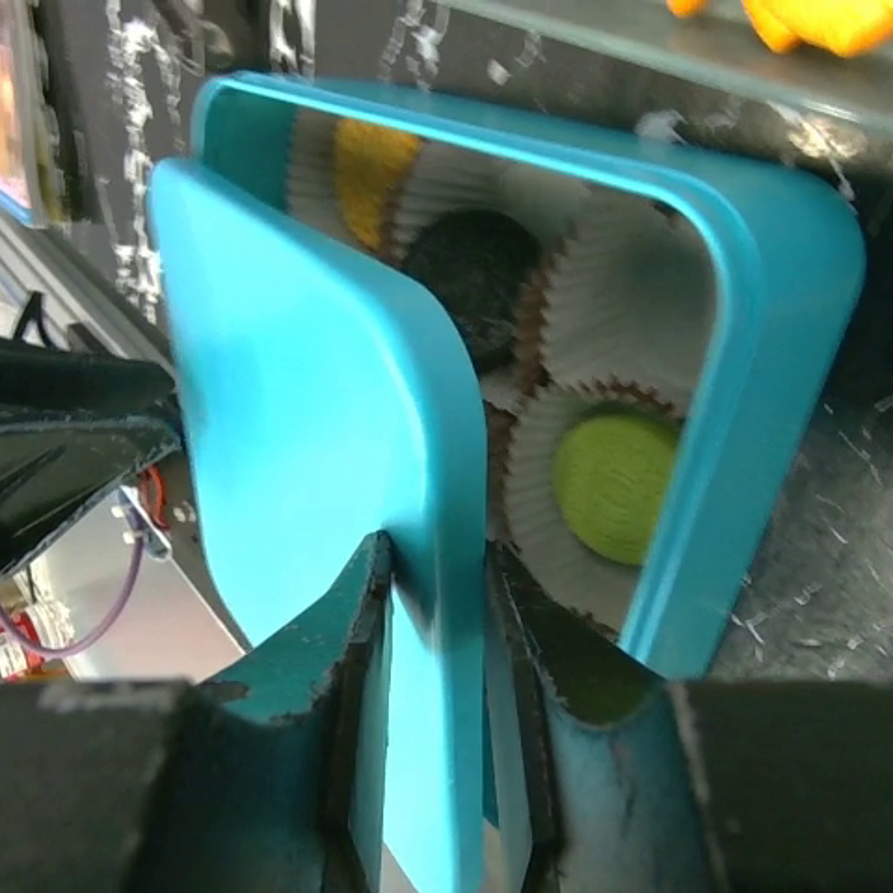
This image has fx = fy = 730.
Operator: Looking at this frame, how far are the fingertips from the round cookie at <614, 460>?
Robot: Approximately 6.6 centimeters.
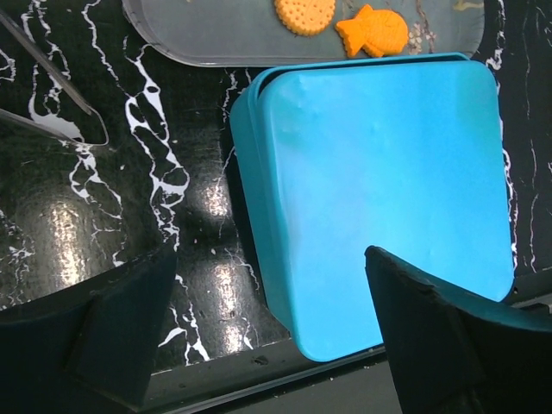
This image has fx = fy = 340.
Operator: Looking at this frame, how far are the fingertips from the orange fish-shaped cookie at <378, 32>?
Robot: Approximately 21.4 centimeters.
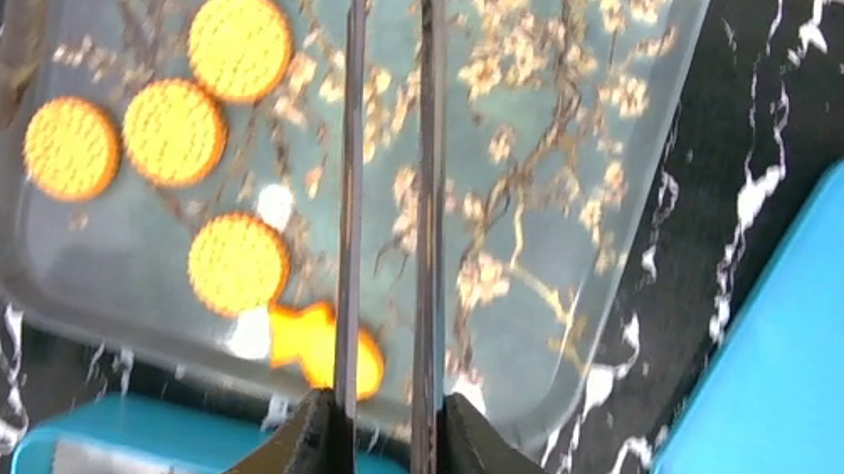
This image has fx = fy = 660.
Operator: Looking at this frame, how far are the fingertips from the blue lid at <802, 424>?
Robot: Approximately 24.5 centimeters.
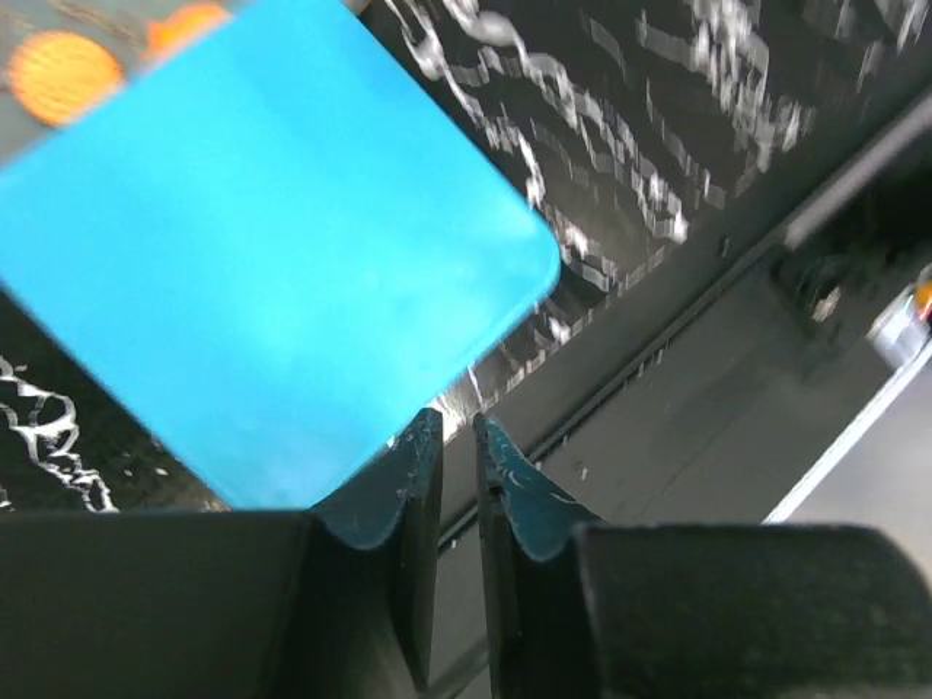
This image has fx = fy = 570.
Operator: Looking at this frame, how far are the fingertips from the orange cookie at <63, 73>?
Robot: Approximately 28.3 centimeters.
